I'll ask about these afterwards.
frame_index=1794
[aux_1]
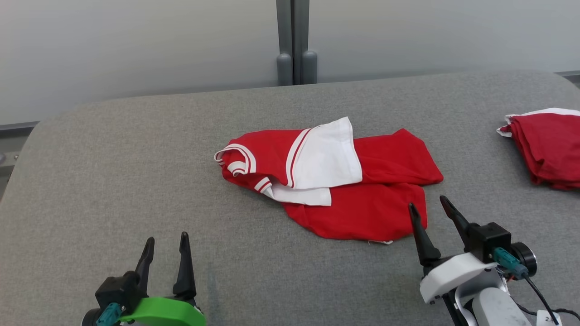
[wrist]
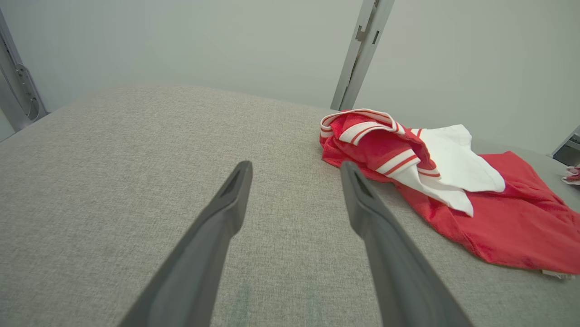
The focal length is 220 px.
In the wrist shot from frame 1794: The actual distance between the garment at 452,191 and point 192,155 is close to 30cm.
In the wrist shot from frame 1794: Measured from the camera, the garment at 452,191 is 25cm away.
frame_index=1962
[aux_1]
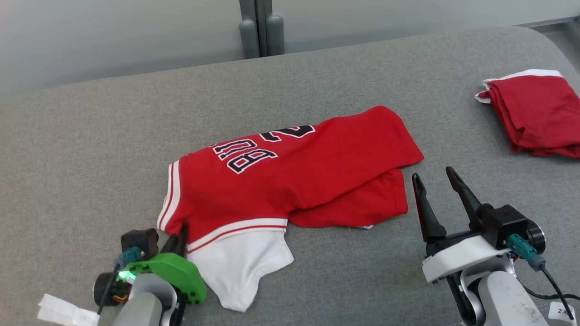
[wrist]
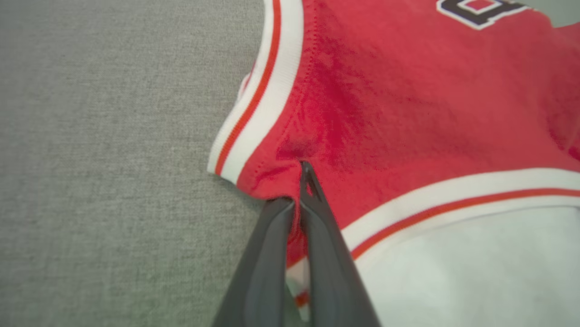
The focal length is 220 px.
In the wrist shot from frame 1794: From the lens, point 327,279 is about 17cm away.
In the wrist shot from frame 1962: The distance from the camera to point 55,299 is 7cm.
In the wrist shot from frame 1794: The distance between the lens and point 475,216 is 25cm.
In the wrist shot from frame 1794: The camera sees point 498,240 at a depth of 22cm.
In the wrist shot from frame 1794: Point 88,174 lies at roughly 21cm from the camera.
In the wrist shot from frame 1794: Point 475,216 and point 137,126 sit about 42cm from each other.
